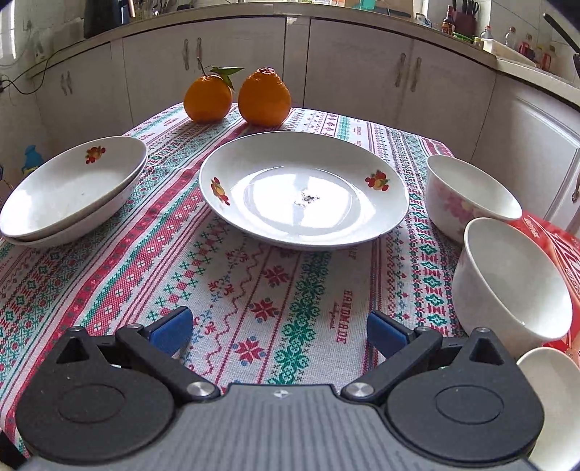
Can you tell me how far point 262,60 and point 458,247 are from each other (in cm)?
99.6

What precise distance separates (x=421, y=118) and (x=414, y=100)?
8.0 cm

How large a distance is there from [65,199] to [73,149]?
75mm

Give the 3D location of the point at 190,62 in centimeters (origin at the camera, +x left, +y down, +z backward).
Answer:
(37.9, -77.7, -88.7)

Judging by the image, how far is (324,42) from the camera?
768mm

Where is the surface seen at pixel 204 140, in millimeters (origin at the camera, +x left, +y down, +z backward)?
(108, -153, -348)

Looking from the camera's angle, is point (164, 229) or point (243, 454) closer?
point (243, 454)

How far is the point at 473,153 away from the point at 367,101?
1.767 ft

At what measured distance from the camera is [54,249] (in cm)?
18.8

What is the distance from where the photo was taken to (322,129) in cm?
40.5

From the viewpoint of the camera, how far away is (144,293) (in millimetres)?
167

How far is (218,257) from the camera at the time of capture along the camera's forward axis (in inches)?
7.71

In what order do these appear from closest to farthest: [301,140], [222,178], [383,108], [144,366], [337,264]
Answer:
[144,366] < [337,264] < [222,178] < [301,140] < [383,108]

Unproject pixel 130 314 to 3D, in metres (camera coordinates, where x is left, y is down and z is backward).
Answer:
(0.099, 0.043, -0.154)

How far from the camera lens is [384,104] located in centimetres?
89.3

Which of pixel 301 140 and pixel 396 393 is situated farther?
pixel 301 140

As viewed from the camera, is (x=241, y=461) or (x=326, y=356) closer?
(x=241, y=461)

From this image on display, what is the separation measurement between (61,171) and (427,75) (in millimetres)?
1129

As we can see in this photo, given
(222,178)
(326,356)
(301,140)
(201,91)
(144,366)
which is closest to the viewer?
(144,366)

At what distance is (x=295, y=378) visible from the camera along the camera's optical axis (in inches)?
5.30

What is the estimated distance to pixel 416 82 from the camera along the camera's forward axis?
79.1 centimetres

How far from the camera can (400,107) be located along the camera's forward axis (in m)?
0.88

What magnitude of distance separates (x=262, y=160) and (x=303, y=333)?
0.20m
